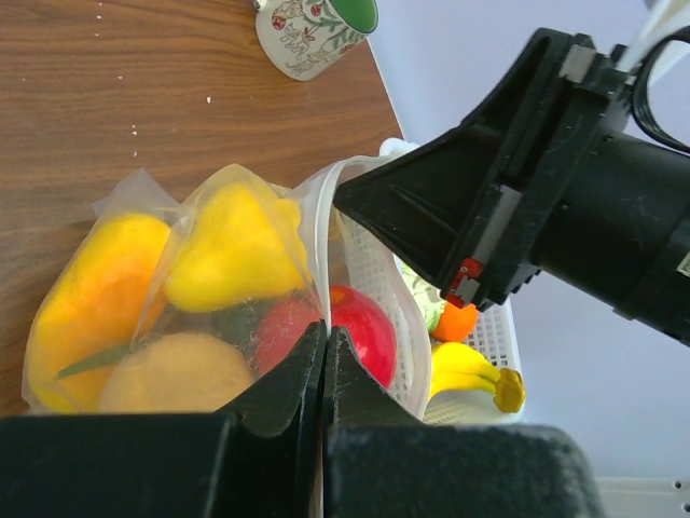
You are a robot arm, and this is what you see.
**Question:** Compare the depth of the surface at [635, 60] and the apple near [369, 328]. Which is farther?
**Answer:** The apple near [369, 328].

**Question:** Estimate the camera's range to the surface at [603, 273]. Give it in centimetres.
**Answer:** 14.1 cm.

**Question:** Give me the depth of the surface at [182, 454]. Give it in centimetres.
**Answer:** 3.1 cm.

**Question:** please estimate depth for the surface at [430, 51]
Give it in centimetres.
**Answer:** 69.0 cm.

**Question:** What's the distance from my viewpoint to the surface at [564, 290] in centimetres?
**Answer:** 66.8 cm.

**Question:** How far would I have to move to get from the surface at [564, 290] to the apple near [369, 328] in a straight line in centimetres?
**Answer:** 56.2 cm.

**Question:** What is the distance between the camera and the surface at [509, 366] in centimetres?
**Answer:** 59.0 cm.

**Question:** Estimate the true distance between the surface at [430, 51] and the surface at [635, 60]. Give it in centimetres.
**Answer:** 62.3 cm.

